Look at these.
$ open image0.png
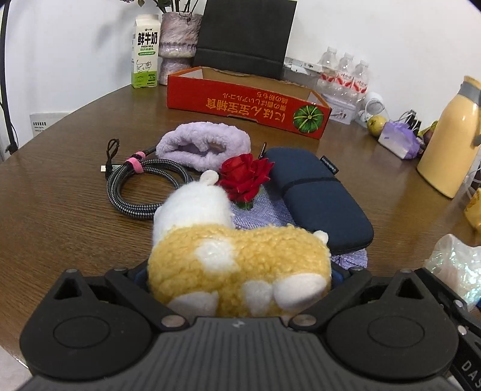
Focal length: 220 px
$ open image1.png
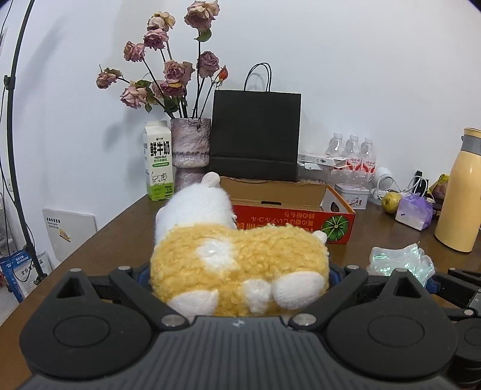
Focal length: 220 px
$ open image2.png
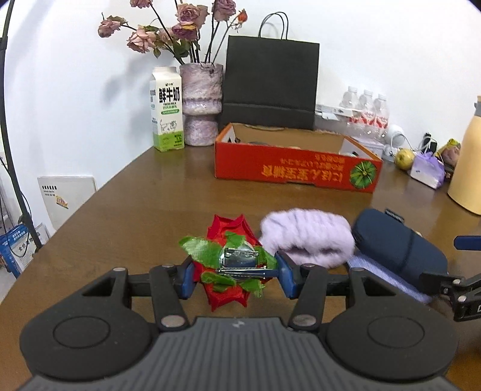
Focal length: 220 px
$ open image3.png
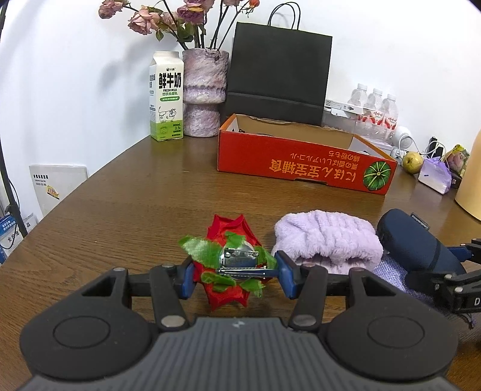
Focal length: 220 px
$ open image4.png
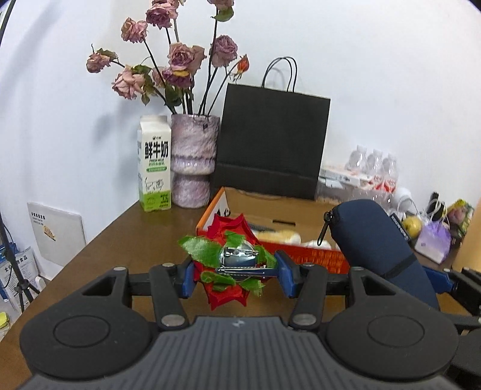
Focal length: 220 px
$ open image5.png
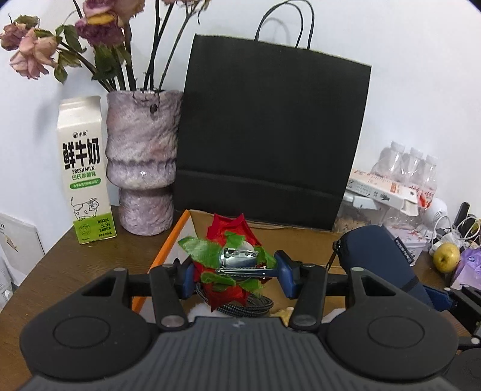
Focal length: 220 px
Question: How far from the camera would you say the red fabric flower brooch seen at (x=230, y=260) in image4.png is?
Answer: 124 millimeters.

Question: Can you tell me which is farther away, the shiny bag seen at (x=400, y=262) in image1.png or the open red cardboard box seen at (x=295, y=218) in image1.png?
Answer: The open red cardboard box.

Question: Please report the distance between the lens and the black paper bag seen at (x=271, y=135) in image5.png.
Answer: 289 millimeters.

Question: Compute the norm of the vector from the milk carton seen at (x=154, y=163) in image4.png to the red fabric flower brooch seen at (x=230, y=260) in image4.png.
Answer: 433 millimeters.

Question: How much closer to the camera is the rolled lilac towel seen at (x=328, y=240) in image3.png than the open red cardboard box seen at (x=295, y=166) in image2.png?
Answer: 227 millimeters.

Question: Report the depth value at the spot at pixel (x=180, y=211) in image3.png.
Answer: 264 millimeters.

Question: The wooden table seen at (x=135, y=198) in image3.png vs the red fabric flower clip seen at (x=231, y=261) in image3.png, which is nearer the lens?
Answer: The red fabric flower clip.

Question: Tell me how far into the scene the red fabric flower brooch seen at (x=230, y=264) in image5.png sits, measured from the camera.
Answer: 122 millimeters.

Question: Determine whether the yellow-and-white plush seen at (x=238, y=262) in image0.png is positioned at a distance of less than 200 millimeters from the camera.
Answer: Yes.

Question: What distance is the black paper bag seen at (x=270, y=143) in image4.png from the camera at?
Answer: 512 millimeters.

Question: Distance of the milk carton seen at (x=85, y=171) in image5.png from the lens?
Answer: 270 millimeters.

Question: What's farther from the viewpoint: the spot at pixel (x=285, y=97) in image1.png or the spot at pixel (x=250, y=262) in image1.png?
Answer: The spot at pixel (x=285, y=97) in image1.png.

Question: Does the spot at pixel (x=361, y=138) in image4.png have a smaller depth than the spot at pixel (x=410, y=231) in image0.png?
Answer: No.

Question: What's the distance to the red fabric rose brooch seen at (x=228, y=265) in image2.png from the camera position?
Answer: 123 millimeters.

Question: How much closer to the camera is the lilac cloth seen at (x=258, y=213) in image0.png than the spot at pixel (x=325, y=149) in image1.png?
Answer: 505 millimeters.

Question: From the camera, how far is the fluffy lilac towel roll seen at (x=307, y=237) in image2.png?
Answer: 198 millimeters.

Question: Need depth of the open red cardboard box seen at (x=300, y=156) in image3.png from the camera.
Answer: 345 millimeters.

